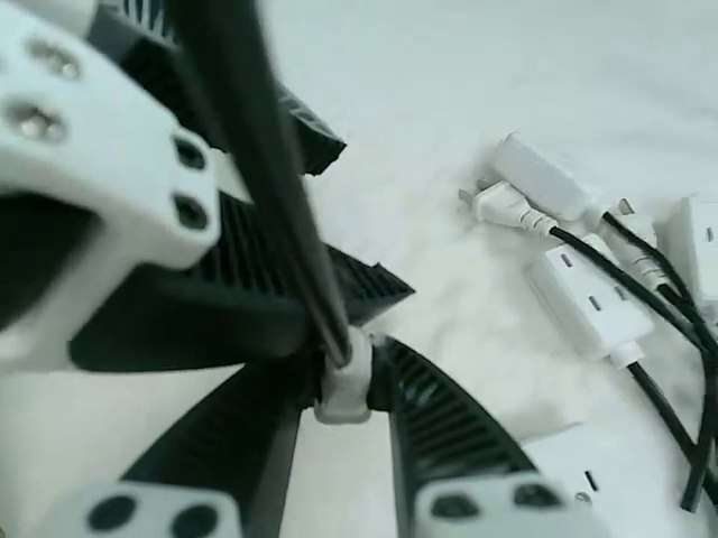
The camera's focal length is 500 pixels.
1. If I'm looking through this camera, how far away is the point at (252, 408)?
0.100m
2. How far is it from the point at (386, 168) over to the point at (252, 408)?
0.185m
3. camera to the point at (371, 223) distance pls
0.247m
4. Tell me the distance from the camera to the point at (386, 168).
0.264m
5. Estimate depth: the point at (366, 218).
0.249m
